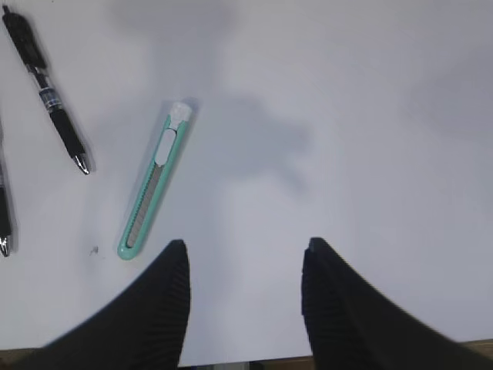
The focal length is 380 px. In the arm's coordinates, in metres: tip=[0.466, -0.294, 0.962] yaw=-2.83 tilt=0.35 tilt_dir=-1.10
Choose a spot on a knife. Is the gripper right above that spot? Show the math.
Knife: at (152, 200)
Going straight down, the gripper lands at: (252, 184)
Error right in the image: about -0.076 m
Error up in the image: about -0.011 m
Image right, in the arm's axes = (cos(yaw), sin(yaw)) = (cos(-2.83), sin(-2.83)) = (-0.952, -0.307)
Image up, in the arm's axes = (-sin(yaw), cos(yaw)) = (0.307, -0.952)
Move = error right * image right + error up * image up = -0.076 * (-0.952, -0.307) + (-0.011) * (0.307, -0.952) = (0.069, 0.034) m
New position = tip + move = (0.466, -0.294) + (0.069, 0.034) = (0.535, -0.260) m
Distance to move = sqrt(0.069^2 + 0.034^2) = 0.077 m
Lined up (within 0.02 m)? 0.077 >= 0.02, so no
